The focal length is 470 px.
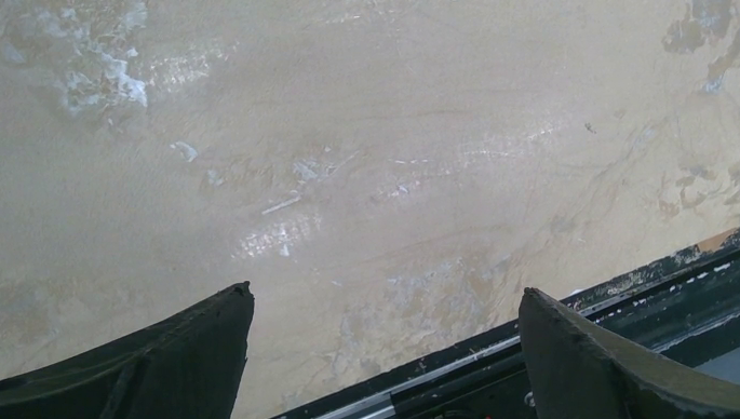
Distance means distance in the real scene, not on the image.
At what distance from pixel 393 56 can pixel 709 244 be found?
0.341m

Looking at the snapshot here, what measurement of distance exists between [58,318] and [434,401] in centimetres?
28.3

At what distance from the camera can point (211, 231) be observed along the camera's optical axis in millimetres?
304

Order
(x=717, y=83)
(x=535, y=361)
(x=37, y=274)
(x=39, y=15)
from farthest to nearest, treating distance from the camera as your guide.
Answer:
(x=717, y=83)
(x=37, y=274)
(x=39, y=15)
(x=535, y=361)

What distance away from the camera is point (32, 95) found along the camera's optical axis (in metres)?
0.261

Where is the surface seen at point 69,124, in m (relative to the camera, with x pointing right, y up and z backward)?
(-0.164, 0.046, -0.269)

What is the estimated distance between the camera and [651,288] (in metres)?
0.409

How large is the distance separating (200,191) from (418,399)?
0.245 m

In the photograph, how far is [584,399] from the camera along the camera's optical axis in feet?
0.297

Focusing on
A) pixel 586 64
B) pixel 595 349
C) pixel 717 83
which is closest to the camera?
pixel 595 349

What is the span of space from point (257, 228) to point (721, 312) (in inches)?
17.78

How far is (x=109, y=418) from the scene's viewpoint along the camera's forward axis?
77 mm

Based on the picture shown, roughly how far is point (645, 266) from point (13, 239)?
1.519 feet

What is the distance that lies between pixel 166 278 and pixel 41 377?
235mm

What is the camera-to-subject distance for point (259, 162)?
0.968 ft

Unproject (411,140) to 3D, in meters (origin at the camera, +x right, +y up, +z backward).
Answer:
(0.028, 0.045, -0.309)

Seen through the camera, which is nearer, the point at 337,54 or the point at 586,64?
the point at 337,54

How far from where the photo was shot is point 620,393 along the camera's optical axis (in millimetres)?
76

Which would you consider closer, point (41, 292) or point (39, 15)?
point (39, 15)

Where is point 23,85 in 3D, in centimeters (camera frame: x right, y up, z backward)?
(-18.0, 6.4, -25.9)

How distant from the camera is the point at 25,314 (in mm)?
300

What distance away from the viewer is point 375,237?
32.8 centimetres

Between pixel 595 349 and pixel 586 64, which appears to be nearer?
pixel 595 349
